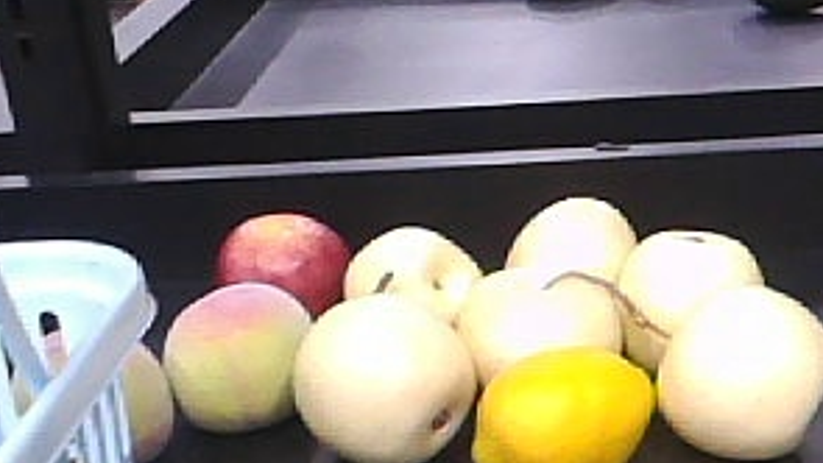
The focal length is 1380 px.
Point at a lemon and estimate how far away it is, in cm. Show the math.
Position in the image: (564, 416)
Edge pixels: (478, 419), (648, 419)
Size in pixels = 648 − 478 = 170 px
Real size ≈ 7.9 cm
Distance = focal length × real size ÷ size in pixels = 1380 × 7.9 ÷ 170 = 64.1 cm
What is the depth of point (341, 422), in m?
0.64
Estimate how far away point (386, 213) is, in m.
0.88
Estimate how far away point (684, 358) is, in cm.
63.9
